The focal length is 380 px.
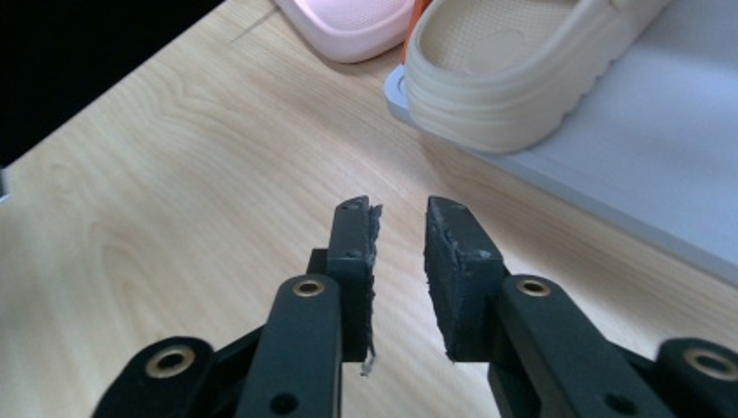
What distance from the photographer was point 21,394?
0.215m

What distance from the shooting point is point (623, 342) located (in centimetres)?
15.5

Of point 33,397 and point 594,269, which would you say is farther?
point 33,397

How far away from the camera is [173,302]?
22.0cm

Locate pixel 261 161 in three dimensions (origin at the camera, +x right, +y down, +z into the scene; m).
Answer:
(-0.073, -0.033, 0.261)

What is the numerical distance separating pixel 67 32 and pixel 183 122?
0.178 metres

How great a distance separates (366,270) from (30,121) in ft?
1.425

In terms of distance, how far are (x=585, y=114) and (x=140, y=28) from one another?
0.424 metres

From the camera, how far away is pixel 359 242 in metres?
0.083

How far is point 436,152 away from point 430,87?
55 mm

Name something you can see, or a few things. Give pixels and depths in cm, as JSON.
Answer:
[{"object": "boxed clog", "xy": [512, 79], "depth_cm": 16.3}]

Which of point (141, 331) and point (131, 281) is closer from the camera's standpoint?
point (141, 331)

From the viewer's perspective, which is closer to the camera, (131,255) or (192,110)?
(131,255)

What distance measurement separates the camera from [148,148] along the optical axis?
300 mm

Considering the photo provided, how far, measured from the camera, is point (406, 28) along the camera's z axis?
10.50 inches

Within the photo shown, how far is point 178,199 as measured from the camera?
26.2 centimetres

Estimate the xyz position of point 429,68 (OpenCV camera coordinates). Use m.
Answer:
(0.028, -0.065, 0.176)

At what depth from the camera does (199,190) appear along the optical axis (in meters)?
0.261
